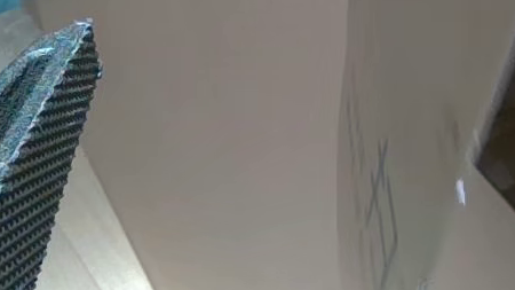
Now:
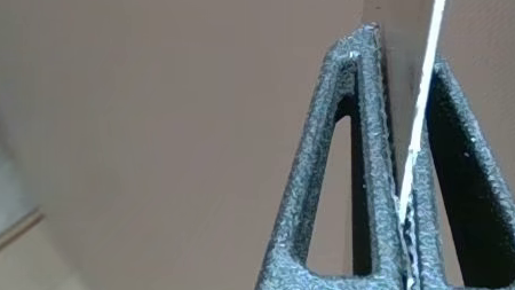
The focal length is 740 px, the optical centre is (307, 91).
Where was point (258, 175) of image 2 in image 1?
[204, 24]
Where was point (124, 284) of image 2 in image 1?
[112, 151]
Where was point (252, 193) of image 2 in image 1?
[201, 43]
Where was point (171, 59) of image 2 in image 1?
out of view
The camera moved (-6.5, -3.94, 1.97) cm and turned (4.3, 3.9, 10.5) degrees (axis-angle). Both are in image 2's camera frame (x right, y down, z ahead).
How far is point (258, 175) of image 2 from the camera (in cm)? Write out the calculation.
Same point in image 1: (204, 24)
Lens distortion: small
With the camera's turn undone = (204, 24) rotated by (-4.3, -3.9, -10.5) degrees = (147, 104)
Parallax in x = 147 − 258 = -111 px
Pixels from centre = 147 − 307 = -160 px
Depth = (focal length × move right − pixels from centre × move ahead) ÷ parallax = (740 × (-6.5) − (-160) × 1.97) ÷ (-111) = (-4810 − (-315.2)) ÷ (-111) = -4494.8 ÷ (-111) = 40.5 cm
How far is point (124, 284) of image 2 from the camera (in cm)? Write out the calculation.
Same point in image 1: (112, 151)
Lens distortion: small
With the camera's turn undone = (112, 151) rotated by (-4.3, -3.9, -10.5) degrees = (75, 249)
Parallax in x = 75 − 124 = -49 px
Pixels from centre = 75 − 307 = -232 px
Depth = (focal length × move right − pixels from centre × move ahead) ÷ parallax = (740 × (-6.5) − (-232) × 1.97) ÷ (-49) = (-4810 − (-457.04)) ÷ (-49) = -4352.96 ÷ (-49) = 88.8 cm
